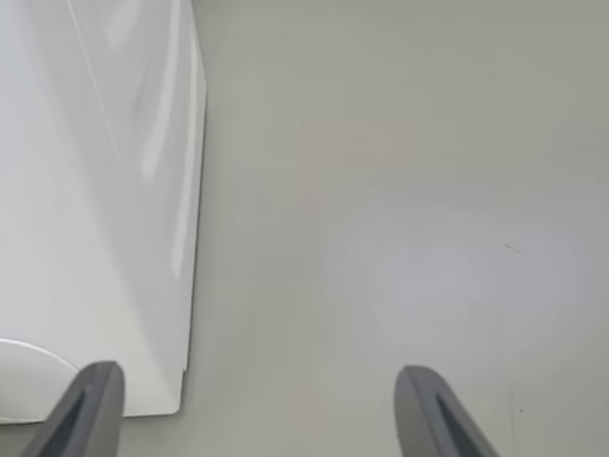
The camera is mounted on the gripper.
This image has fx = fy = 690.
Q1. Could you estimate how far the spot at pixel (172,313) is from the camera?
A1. Close to 459 millimetres.

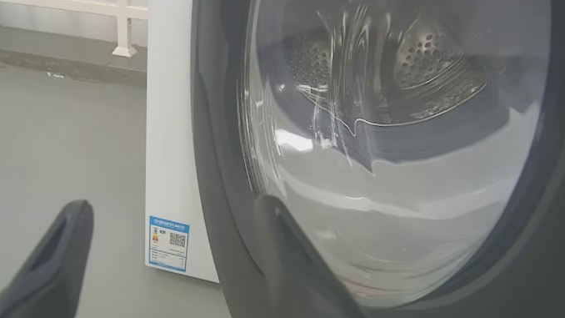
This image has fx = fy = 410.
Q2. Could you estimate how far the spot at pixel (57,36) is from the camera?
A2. Close to 1182 millimetres.

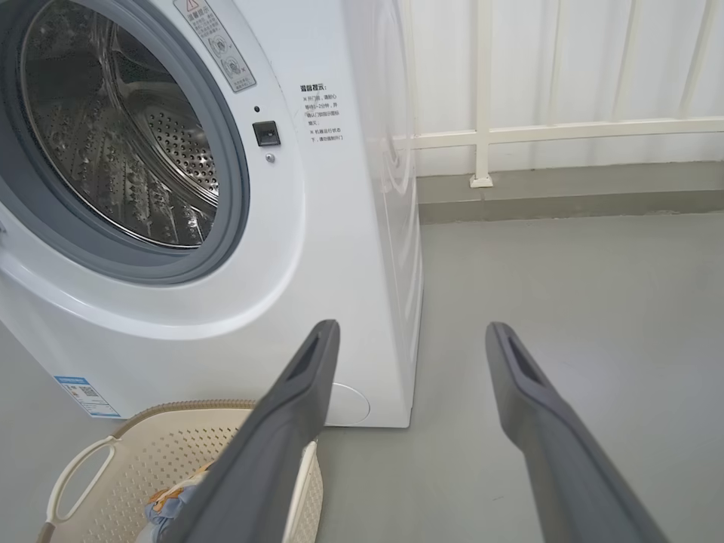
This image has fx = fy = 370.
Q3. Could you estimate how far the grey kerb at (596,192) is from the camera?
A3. Close to 975 millimetres.

